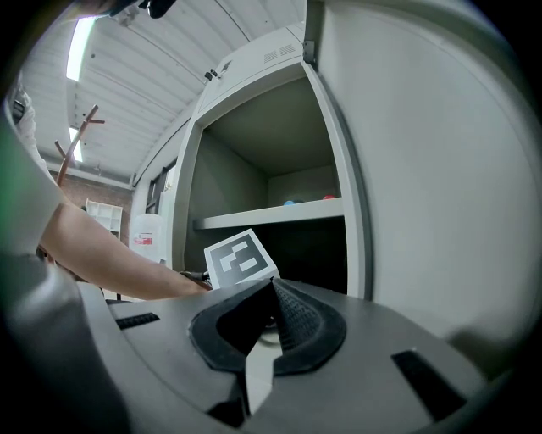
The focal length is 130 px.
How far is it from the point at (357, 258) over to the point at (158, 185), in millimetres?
3362 mm
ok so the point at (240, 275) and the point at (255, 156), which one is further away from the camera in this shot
the point at (255, 156)
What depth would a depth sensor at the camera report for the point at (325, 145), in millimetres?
351 mm
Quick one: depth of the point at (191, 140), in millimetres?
217 mm
